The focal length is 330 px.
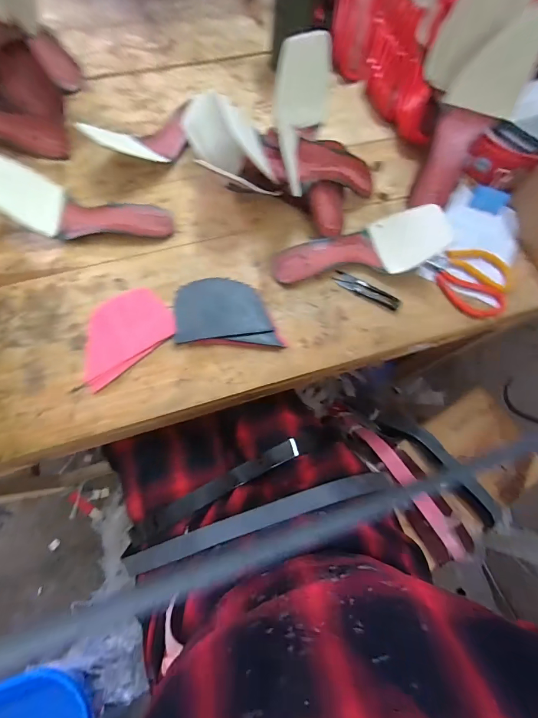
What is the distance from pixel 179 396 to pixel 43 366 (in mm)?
180

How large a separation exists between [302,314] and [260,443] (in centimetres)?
21.3

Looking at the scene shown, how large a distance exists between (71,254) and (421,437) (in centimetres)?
66.1

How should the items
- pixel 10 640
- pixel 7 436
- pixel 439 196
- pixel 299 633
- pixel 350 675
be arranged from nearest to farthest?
1. pixel 350 675
2. pixel 299 633
3. pixel 7 436
4. pixel 439 196
5. pixel 10 640

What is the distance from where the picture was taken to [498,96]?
469 mm

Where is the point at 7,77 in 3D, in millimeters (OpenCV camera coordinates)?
(-383, -412, 487)

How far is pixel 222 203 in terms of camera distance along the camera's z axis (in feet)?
1.704

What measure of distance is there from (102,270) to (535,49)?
644mm

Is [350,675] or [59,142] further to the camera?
[59,142]

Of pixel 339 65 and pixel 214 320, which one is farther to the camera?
pixel 339 65

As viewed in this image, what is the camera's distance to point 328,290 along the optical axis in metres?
0.489

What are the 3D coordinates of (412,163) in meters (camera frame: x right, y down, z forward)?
(0.248, -0.337, 0.575)

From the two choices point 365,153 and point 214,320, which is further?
point 365,153

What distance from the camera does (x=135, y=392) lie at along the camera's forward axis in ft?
1.405

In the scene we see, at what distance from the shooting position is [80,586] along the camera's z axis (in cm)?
95.2

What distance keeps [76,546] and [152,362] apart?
86.7 cm

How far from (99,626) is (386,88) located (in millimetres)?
1407

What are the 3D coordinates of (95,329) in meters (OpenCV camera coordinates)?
(-0.229, -0.039, 0.440)

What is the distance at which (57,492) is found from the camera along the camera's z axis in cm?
96.1

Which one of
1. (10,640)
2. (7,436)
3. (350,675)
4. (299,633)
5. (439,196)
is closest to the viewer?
(350,675)

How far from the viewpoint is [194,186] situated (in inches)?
20.65

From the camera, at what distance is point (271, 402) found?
0.540 metres

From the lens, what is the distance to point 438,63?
493 mm
